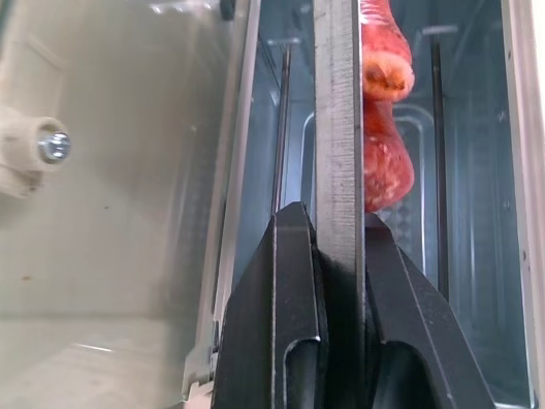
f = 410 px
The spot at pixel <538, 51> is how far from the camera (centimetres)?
18.1
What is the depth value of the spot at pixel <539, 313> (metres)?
0.162
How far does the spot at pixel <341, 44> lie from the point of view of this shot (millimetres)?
67
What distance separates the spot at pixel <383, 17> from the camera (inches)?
5.2
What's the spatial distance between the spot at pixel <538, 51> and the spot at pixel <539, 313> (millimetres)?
113
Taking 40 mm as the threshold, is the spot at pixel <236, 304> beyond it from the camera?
yes
